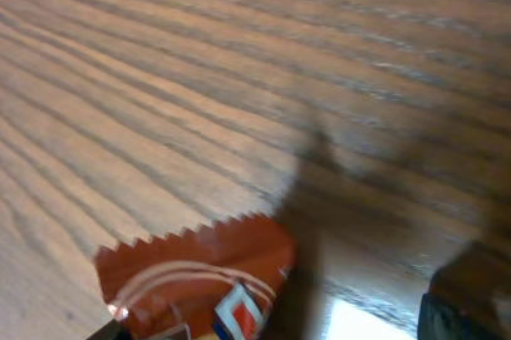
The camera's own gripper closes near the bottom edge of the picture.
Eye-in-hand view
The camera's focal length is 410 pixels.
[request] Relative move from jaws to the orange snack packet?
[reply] Left 1.8 cm / up 1.7 cm / back 0.2 cm
